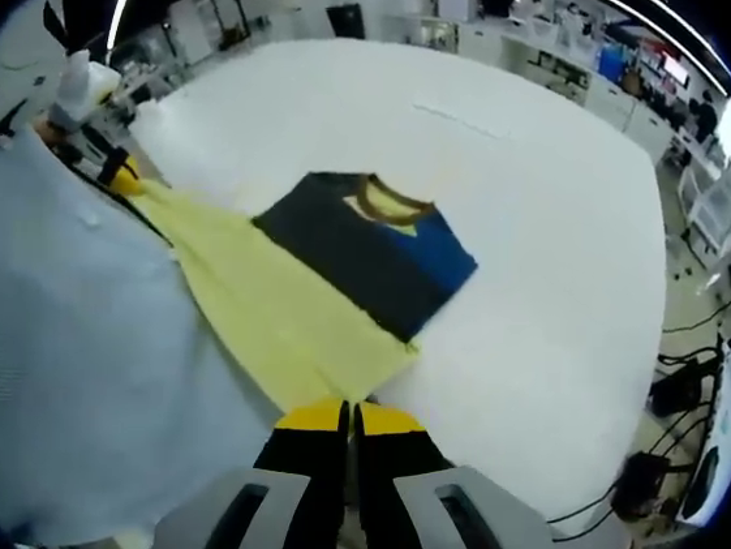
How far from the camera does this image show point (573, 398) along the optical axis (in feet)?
0.849

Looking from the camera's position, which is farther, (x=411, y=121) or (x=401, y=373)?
(x=411, y=121)

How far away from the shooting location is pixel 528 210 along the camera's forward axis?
1.355 feet

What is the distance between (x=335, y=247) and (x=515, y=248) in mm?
274

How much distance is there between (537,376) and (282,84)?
1110 mm

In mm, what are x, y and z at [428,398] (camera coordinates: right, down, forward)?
(73, 141, 289)

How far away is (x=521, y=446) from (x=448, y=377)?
13.4cm

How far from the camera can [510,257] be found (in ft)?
1.218

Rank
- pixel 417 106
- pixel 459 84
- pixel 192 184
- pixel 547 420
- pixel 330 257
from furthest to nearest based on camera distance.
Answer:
pixel 459 84
pixel 417 106
pixel 192 184
pixel 330 257
pixel 547 420

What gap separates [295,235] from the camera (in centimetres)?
42.1

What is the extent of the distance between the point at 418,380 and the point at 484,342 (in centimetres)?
9.5

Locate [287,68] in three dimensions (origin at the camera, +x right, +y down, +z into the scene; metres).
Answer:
(-0.327, -0.905, 0.927)

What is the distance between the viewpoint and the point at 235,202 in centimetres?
48.3

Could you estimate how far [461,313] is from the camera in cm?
33.7

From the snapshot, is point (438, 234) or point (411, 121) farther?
point (411, 121)

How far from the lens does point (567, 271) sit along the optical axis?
0.349 meters

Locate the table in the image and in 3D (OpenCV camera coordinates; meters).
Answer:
[553, 228], at (0.322, -0.079, 0.391)

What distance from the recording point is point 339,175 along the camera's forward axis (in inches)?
18.89
